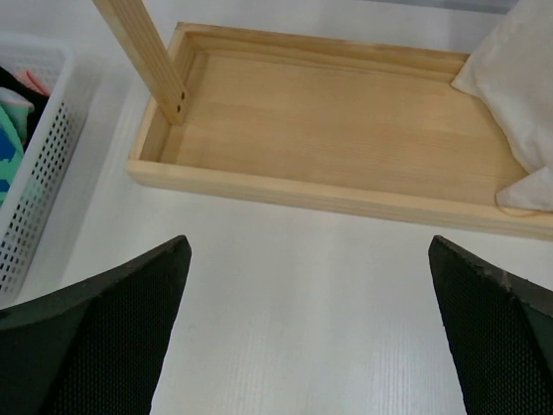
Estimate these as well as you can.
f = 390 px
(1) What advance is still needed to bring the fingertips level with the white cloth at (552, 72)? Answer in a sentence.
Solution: I'd say 302mm.
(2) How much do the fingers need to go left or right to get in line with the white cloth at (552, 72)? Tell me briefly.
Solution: Just about 272mm right.
